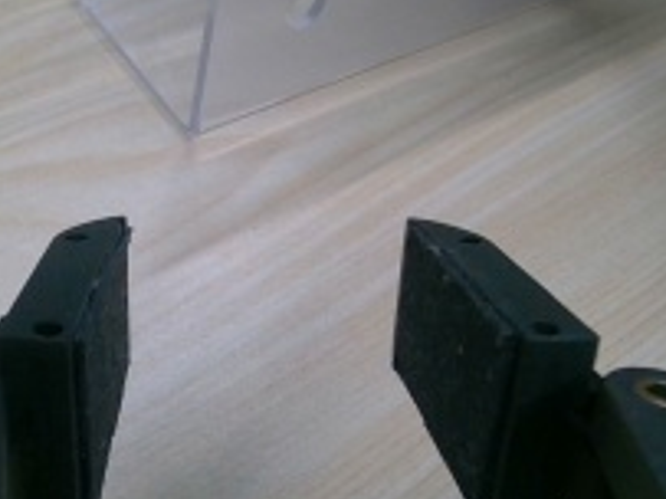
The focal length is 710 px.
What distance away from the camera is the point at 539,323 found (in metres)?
0.083

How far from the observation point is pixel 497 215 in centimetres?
20.3

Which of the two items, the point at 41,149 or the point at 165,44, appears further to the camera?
the point at 165,44

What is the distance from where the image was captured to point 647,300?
19.9 centimetres

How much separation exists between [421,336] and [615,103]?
0.573ft

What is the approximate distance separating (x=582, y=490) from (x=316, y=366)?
8.3cm

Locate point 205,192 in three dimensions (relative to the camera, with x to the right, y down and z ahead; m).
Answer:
(-0.033, -0.015, 0.180)

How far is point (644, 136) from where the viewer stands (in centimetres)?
24.2

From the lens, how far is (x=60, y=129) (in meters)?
0.180

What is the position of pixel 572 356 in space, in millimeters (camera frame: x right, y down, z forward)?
(25, 12, 81)

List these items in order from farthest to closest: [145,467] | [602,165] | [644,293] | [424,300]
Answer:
[602,165]
[644,293]
[145,467]
[424,300]

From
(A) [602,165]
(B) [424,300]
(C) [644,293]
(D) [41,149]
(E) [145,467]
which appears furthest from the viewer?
(A) [602,165]

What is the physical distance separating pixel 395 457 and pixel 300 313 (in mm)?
38

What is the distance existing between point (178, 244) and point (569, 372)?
4.25 inches

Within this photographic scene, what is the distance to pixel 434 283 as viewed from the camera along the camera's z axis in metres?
0.100

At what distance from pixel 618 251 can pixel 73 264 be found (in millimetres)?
161

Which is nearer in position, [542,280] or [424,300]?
[424,300]

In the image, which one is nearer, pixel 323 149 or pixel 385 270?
pixel 385 270

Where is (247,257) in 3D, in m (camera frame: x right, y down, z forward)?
(-0.021, 0.002, 0.171)

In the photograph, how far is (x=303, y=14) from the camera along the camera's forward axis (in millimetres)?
181

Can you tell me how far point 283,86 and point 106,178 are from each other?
0.058 m

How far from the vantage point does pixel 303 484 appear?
141 millimetres

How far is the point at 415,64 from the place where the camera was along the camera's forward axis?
0.770 feet
